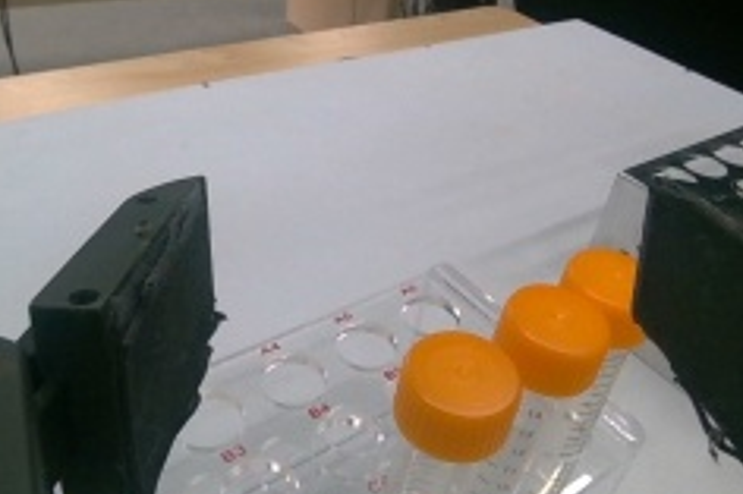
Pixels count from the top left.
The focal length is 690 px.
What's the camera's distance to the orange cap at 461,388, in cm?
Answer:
It's about 11.3 centimetres away.
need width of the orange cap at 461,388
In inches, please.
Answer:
Somewhere near 0.8 inches.
